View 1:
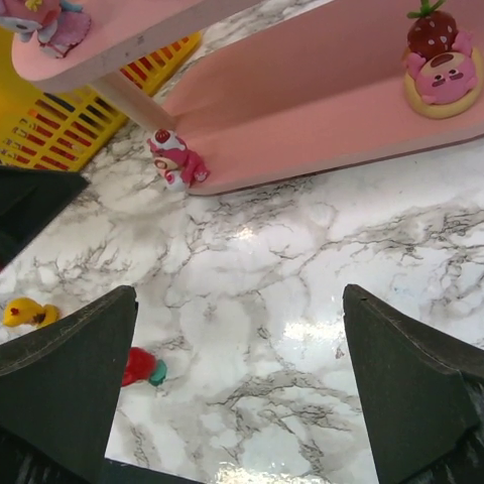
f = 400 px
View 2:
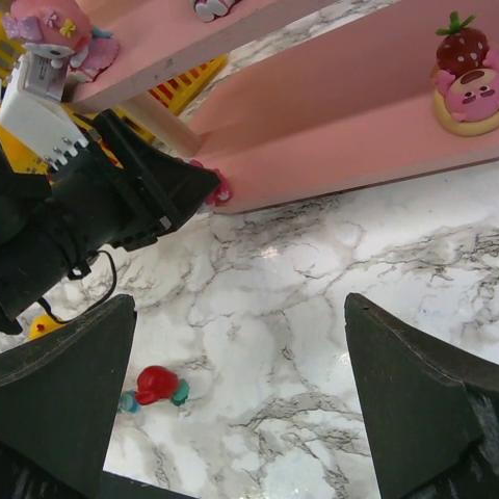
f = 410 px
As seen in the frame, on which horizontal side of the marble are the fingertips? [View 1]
Left.
